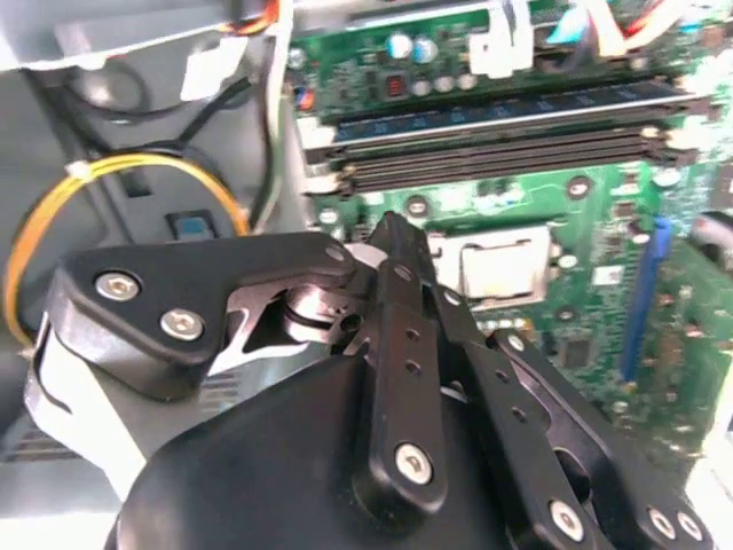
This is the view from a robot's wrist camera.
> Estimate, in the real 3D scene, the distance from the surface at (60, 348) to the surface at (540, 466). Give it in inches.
3.2 inches
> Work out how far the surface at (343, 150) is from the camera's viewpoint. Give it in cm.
19.6 centimetres
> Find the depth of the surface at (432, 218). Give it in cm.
22.4 centimetres
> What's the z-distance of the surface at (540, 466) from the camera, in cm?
7.6 centimetres
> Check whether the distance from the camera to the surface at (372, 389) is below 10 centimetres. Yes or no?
Yes
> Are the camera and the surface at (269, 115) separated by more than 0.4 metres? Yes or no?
No
